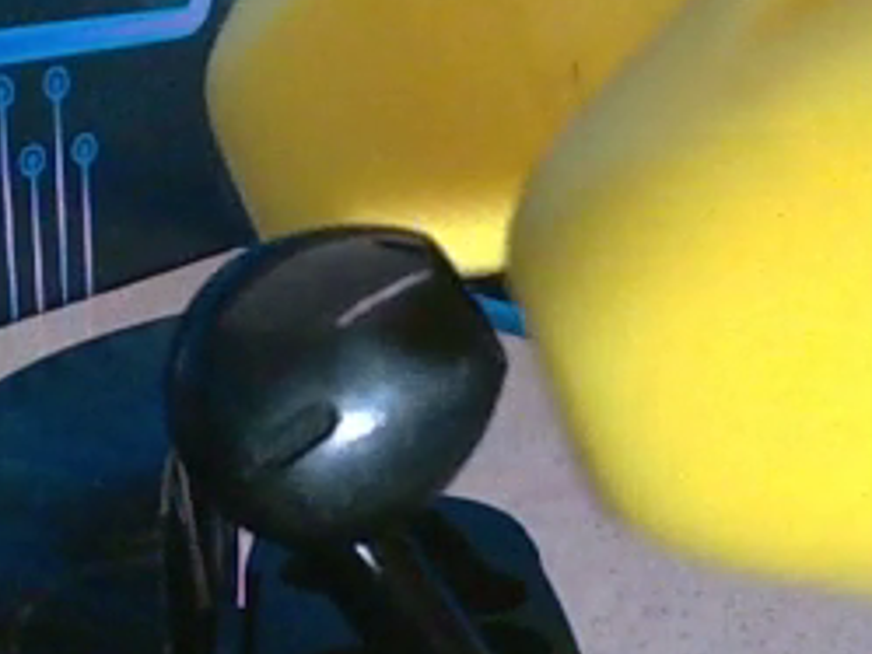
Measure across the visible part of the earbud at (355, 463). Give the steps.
Physical size ≈ 1.2 cm
Edges: (182, 460), (458, 466)
Size in pixels = √((458 - 182)² + (466 - 460)²) = 276 px
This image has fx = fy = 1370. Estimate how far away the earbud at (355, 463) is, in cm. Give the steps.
Depth = focal length · physical size / size in pixels = 1370 · 1.2 / 276 = 6.0 cm
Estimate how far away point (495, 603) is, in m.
0.08
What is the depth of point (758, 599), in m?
0.55
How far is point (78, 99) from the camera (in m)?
0.74
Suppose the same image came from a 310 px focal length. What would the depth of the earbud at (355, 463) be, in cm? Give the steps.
Depth = focal length · physical size / size in pixels = 310 · 1.2 / 276 = 1.3 cm
